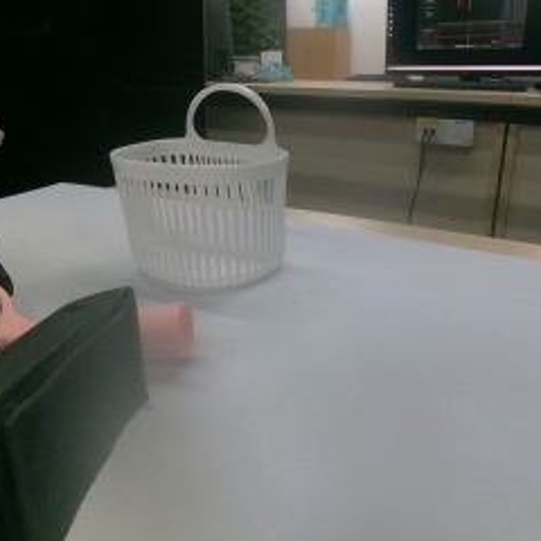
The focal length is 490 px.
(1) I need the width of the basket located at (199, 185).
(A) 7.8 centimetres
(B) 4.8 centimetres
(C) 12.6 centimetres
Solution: (C)
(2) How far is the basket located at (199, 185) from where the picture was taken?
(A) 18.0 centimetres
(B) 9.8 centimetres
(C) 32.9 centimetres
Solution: (C)
